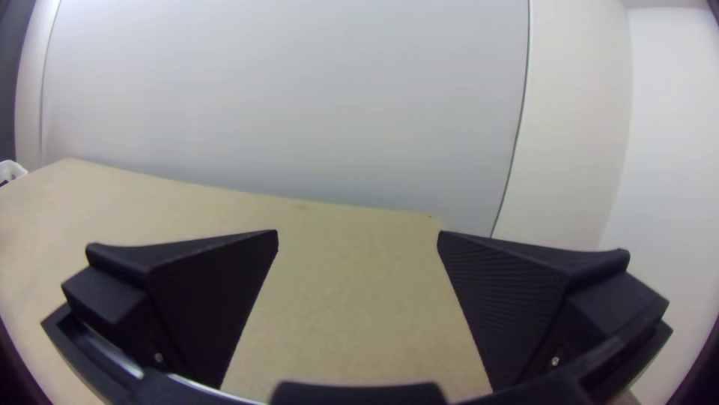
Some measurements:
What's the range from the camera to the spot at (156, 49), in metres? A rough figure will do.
0.46 m
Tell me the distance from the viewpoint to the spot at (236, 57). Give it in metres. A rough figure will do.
0.51 m
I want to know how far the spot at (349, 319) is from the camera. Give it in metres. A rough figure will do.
0.25 m
